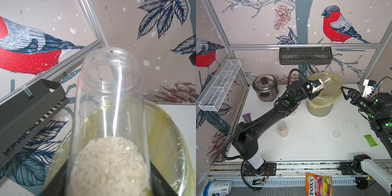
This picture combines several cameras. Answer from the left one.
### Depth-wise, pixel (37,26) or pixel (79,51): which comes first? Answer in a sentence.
In the comparison between pixel (37,26) and pixel (79,51), the closer to the camera is pixel (37,26).

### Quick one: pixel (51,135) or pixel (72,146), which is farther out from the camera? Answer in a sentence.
In this photo, of pixel (72,146) and pixel (51,135), the more distant one is pixel (51,135).

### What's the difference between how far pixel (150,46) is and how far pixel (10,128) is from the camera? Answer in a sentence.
The range offset of pixel (150,46) beyond pixel (10,128) is 23.8 centimeters.

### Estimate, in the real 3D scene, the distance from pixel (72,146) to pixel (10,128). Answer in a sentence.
The actual distance between pixel (72,146) and pixel (10,128) is close to 24.5 centimeters.

